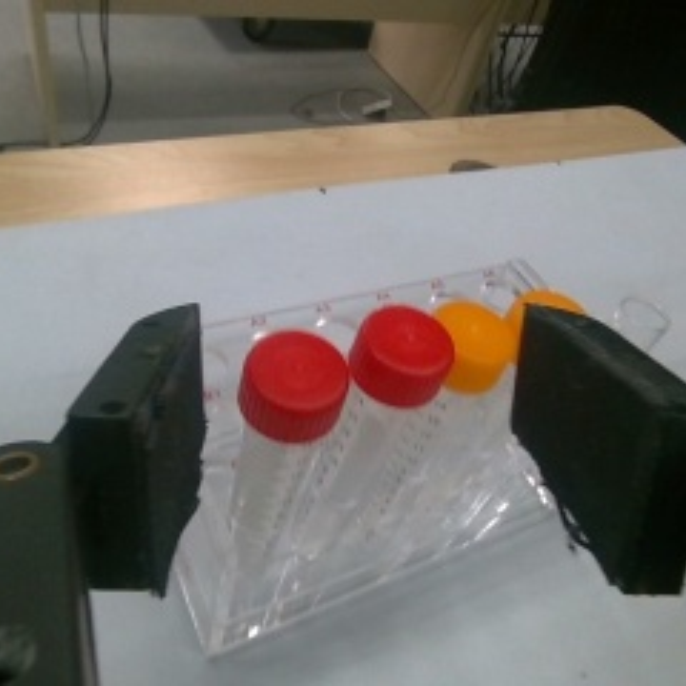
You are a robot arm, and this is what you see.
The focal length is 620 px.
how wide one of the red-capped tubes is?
Looks like 19 millimetres.
